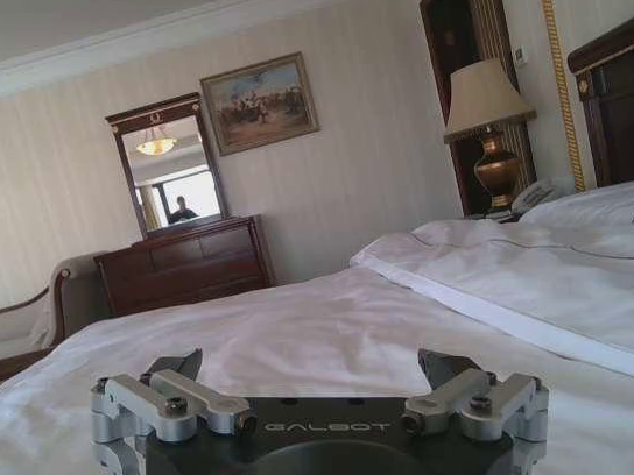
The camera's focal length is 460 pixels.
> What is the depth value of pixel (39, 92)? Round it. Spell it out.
three hundred forty-one centimetres
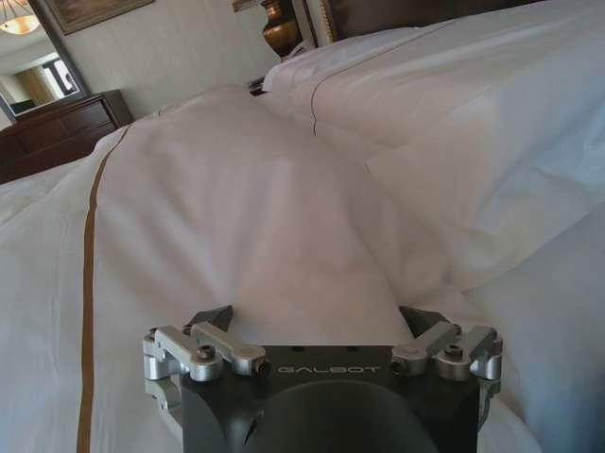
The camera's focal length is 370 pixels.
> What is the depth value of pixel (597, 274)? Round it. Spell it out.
twenty-two centimetres
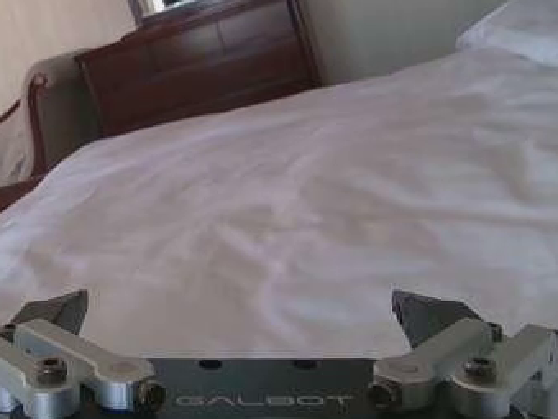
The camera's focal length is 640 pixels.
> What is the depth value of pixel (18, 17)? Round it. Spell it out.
three hundred fifty-two centimetres
